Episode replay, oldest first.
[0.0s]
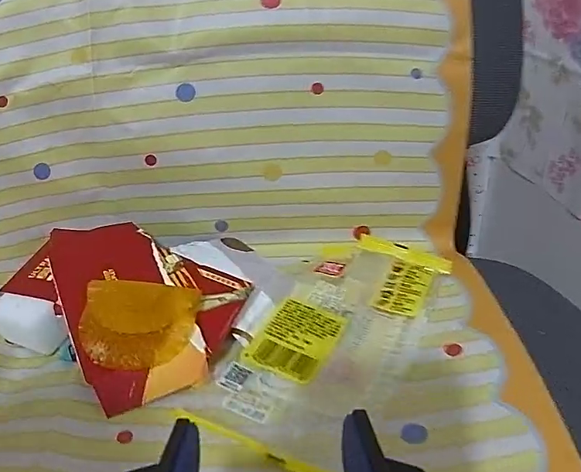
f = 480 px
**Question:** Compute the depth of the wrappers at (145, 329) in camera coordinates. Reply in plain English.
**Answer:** 282 millimetres from the camera.

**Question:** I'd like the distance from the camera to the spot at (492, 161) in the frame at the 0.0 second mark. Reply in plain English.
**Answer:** Approximately 712 millimetres.

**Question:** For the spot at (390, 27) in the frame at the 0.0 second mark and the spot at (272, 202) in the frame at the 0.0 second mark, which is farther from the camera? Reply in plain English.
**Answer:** the spot at (272, 202) in the frame at the 0.0 second mark

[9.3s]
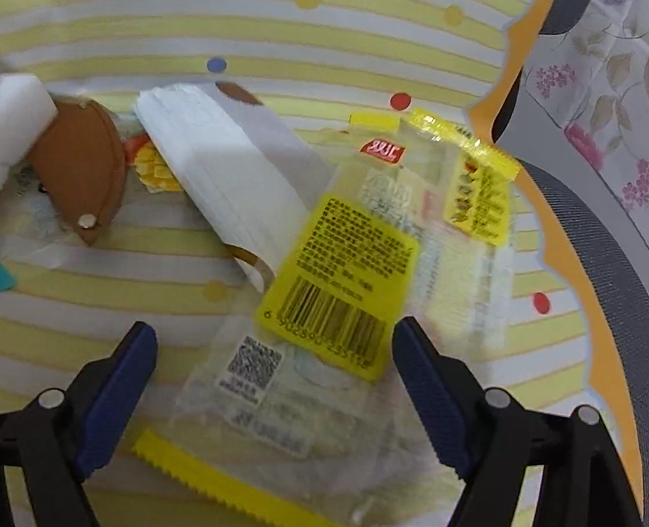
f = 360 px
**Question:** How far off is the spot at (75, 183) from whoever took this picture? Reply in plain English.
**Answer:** It's 121 millimetres away.

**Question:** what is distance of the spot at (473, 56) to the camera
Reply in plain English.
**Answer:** The camera is 192 millimetres from the spot at (473, 56).

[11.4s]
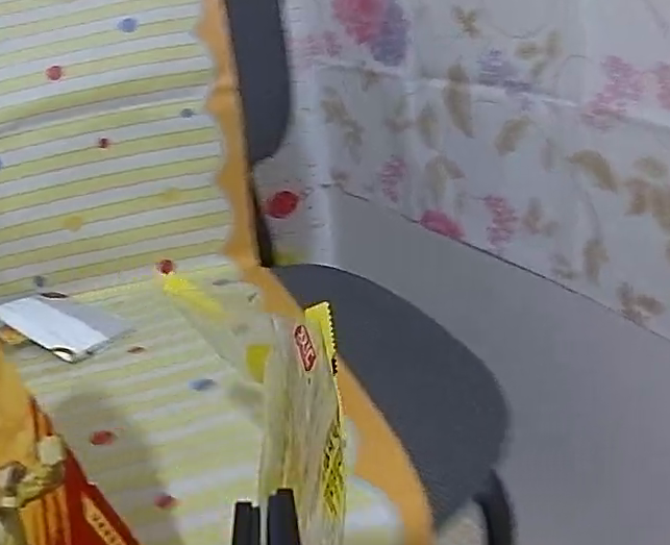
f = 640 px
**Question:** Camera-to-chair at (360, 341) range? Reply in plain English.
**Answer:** 438 millimetres.

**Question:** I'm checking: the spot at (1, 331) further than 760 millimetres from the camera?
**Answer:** nope

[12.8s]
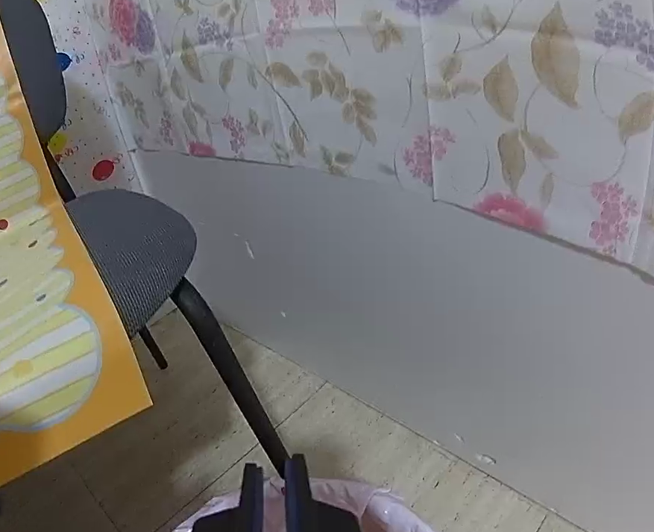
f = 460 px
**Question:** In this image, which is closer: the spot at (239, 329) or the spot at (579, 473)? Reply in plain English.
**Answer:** The spot at (579, 473), it seems.

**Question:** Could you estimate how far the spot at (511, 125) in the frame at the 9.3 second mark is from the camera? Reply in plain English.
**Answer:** Close to 478 millimetres.

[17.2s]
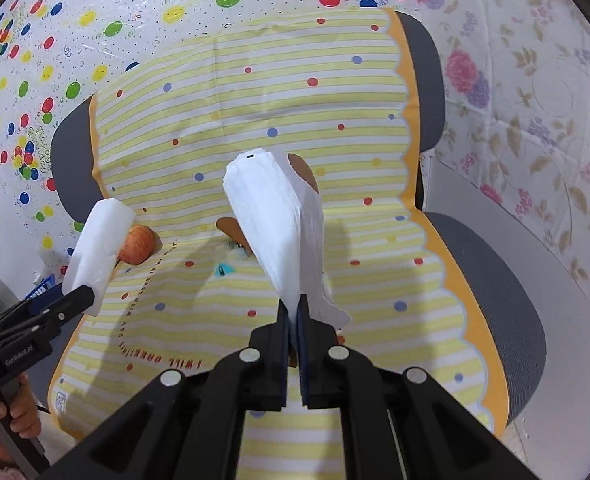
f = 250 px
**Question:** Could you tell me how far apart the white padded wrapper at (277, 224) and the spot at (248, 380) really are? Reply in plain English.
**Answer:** They're about 78 millimetres apart.

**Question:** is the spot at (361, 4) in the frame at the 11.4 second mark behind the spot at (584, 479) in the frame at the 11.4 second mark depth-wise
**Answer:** yep

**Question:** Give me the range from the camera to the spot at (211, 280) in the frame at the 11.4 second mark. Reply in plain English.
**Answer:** Approximately 580 millimetres.

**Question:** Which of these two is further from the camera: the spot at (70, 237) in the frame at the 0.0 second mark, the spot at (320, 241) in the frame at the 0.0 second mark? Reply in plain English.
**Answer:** I think the spot at (320, 241) in the frame at the 0.0 second mark.

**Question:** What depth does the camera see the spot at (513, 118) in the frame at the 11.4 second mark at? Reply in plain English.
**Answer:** 616 millimetres or so.

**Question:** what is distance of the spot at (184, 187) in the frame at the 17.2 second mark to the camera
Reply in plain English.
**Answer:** It's about 381 millimetres away.

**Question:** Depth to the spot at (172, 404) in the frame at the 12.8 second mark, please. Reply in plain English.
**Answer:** 831 millimetres, roughly.

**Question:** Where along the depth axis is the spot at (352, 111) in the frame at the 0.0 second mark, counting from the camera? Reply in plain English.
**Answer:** I'd estimate 369 millimetres.

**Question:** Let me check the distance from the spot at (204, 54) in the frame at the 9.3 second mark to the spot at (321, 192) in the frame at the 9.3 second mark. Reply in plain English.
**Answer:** It comes to 108 millimetres.

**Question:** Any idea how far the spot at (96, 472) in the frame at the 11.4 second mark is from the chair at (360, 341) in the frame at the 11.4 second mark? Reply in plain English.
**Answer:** Best guess: 196 millimetres.

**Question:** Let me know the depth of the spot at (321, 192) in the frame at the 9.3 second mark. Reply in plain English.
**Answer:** Close to 152 millimetres.

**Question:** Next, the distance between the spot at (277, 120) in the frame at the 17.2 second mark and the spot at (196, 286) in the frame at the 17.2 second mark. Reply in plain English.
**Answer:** roughly 260 millimetres

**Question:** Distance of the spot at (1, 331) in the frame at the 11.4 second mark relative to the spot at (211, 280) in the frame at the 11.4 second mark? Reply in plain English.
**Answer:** About 194 millimetres.

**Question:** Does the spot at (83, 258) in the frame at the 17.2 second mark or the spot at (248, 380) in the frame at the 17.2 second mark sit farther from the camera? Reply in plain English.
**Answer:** Probably the spot at (83, 258) in the frame at the 17.2 second mark.

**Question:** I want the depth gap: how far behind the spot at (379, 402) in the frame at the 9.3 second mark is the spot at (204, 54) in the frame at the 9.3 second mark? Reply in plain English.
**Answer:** Approximately 49 millimetres.

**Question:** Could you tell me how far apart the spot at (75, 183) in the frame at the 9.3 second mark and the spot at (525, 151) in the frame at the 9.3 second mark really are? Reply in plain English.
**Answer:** Just about 557 millimetres.

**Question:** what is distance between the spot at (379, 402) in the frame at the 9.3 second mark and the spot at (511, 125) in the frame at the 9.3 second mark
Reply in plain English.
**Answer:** The distance is about 523 millimetres.

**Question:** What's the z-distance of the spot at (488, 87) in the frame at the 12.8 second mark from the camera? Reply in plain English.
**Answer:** Maybe 374 millimetres.

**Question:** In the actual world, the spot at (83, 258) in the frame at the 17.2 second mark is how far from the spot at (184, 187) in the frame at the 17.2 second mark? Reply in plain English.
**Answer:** Roughly 249 millimetres.

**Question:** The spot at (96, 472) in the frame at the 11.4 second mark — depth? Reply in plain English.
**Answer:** Its depth is about 330 millimetres.

